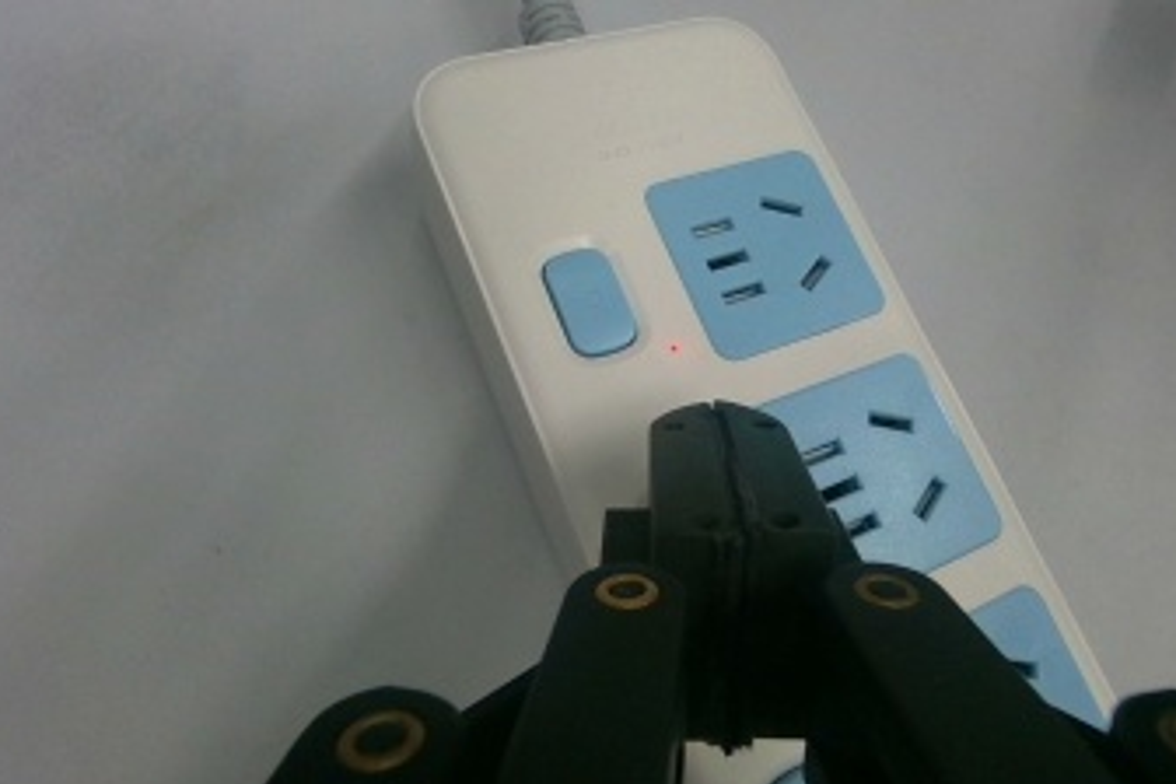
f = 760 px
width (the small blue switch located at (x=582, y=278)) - 1.1 centimeters
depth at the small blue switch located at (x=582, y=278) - 12.3 centimeters
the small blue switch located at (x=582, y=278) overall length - 1.8 centimeters
